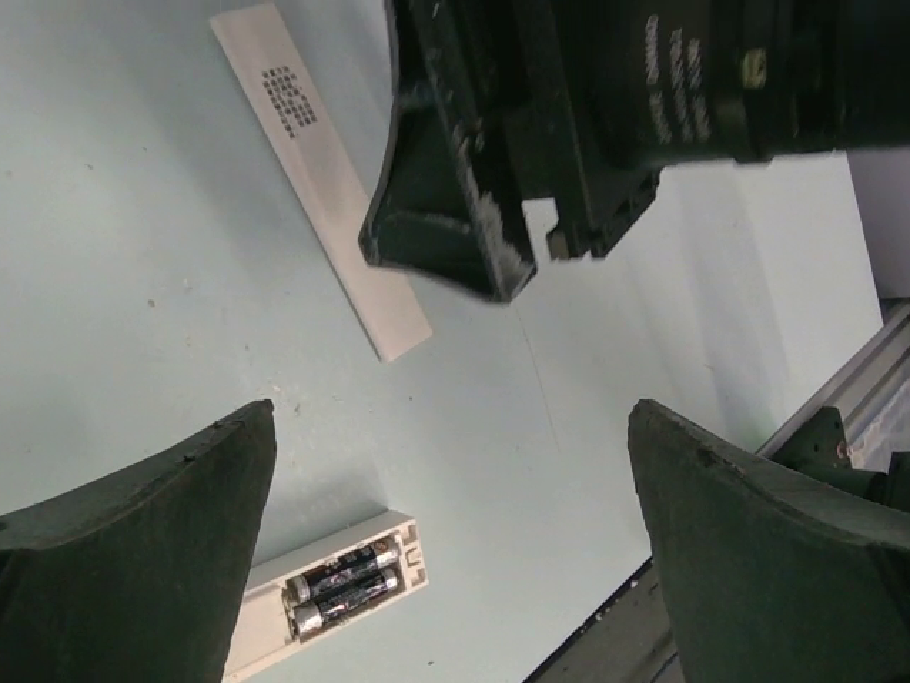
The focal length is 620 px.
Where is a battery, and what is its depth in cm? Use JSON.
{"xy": [318, 612], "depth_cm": 22.6}
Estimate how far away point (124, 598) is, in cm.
8.1
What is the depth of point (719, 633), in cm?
9.8
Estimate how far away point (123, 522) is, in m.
0.081
